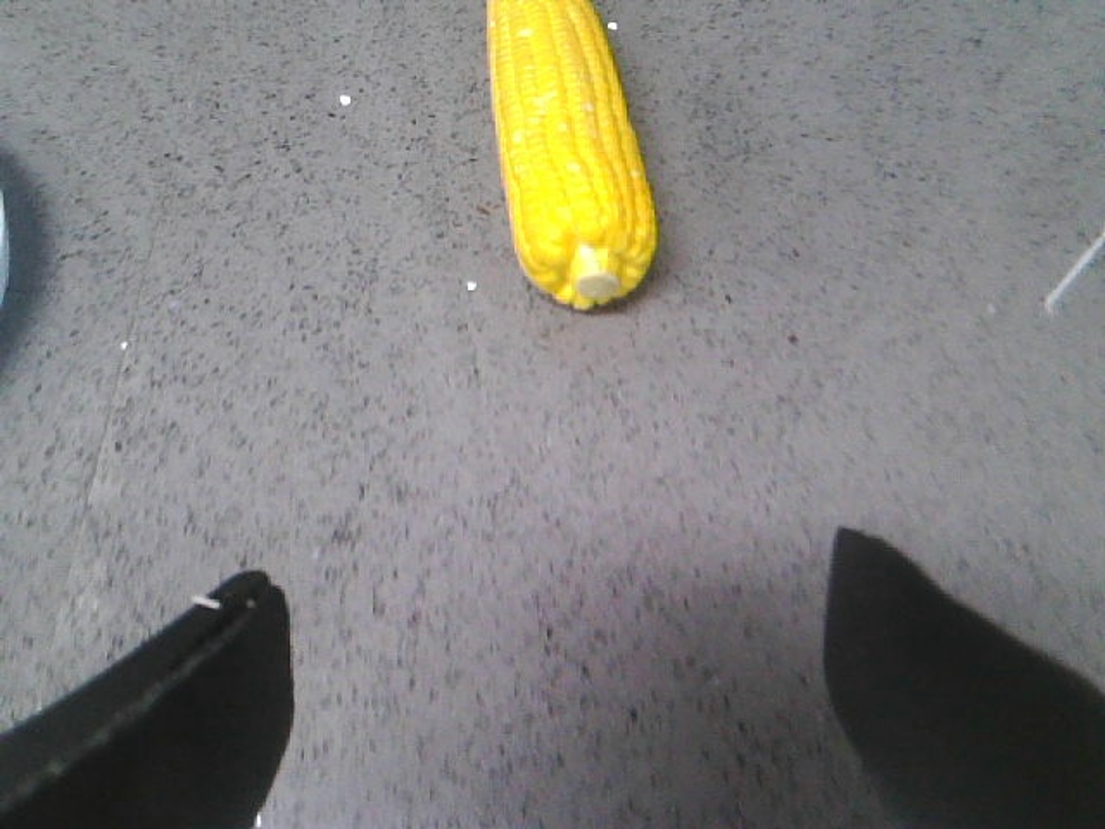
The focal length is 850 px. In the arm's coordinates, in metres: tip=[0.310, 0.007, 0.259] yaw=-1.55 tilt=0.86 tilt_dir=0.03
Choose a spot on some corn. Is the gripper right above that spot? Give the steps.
Corn: pixel (570, 154)
Where the gripper would land: (576, 752)
Gap right in the image ≈ 0.004 m
Gap up in the image ≈ 0.179 m
Image right, in the arm's axes = (cos(yaw), sin(yaw)) = (cos(-1.55), sin(-1.55)) = (0.021, -1.000)
Image up, in the arm's axes = (-sin(yaw), cos(yaw)) = (1.000, 0.021)
Move = gap right * image right + gap up * image up = 0.004 * (0.021, -1.000) + 0.179 * (1.000, 0.021) = (0.179, 0.000) m
New position = tip + move = (0.310, 0.007) + (0.179, 0.000) = (0.489, 0.007) m
Distance to move = sqrt(0.179^2 + 0.000^2) = 0.179 m
Lined up (within 0.02 m)? 0.179 >= 0.02, so no
